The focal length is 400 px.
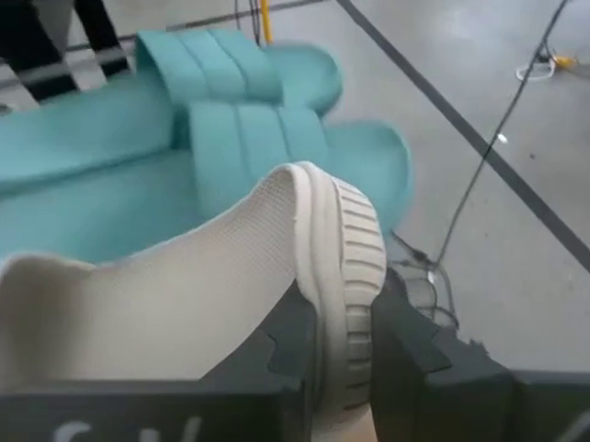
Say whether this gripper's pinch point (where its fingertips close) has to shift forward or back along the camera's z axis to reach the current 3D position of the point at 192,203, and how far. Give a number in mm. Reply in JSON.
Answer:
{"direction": "forward", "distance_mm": 107}

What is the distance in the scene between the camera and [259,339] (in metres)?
0.070

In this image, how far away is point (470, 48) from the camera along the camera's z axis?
2.055 m

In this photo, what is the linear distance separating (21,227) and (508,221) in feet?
4.975

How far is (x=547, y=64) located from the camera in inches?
77.74

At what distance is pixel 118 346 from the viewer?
0.164m

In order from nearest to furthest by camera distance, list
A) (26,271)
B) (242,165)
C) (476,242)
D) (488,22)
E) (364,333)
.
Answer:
(364,333)
(26,271)
(242,165)
(476,242)
(488,22)

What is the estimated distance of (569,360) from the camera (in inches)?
44.67

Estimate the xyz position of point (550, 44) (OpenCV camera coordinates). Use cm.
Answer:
(135.0, -93.3, 207.5)

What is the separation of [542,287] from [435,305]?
14.41 inches

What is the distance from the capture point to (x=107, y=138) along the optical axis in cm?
24.2

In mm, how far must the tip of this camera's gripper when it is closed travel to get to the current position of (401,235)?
1327

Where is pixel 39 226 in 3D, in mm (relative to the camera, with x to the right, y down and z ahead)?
(-134, 3, 211)

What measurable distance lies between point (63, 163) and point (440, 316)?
3.899ft

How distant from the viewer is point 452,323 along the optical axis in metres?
1.210

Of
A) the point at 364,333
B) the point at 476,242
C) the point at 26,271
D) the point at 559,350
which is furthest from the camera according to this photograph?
the point at 476,242

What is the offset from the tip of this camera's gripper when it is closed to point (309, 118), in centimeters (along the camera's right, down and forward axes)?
(-0.4, -7.5, 10.8)

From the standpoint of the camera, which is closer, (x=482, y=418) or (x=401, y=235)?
(x=482, y=418)

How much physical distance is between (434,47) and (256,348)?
2.323 metres

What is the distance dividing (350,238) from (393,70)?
2.042 metres

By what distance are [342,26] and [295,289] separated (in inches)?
93.53

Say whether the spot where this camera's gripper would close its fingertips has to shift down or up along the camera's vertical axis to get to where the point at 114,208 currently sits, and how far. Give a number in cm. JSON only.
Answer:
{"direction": "up", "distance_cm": 2.6}

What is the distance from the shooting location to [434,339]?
7.0 cm

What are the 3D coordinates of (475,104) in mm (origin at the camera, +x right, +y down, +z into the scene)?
(818, -527, 1795)

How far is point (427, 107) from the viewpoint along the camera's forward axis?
1785 millimetres

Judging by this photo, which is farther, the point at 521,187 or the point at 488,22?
the point at 488,22
